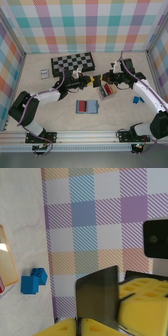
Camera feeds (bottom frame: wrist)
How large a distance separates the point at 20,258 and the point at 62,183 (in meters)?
0.36

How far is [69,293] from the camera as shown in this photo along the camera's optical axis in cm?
70.3

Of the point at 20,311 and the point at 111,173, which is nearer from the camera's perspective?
the point at 20,311

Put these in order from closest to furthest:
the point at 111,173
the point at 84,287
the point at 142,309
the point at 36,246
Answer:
the point at 84,287
the point at 142,309
the point at 36,246
the point at 111,173

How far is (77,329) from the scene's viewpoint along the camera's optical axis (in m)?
0.07

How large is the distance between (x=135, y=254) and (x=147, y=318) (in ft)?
1.79

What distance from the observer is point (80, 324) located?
80 millimetres

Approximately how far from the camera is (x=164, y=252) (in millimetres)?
189

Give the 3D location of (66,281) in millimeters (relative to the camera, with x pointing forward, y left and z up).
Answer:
(700, 70, -113)

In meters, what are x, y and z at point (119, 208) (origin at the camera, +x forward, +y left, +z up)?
(0.645, -0.122, 0.149)

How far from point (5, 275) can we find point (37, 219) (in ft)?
1.06

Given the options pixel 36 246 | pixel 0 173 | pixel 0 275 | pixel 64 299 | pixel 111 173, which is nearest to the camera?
pixel 0 275

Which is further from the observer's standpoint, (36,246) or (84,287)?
(36,246)

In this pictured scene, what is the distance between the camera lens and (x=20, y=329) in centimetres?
40.7

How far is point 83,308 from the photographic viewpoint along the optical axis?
0.330 ft

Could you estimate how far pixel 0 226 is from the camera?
24.1 cm

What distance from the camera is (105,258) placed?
0.67 metres

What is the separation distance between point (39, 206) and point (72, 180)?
177 mm

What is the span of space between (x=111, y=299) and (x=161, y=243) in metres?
0.10

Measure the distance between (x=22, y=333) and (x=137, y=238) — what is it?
0.47 metres

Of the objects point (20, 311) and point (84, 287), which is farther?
point (20, 311)

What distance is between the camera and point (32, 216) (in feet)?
1.67

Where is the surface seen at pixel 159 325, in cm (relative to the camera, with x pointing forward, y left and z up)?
(12.6, -5.3, -5.1)
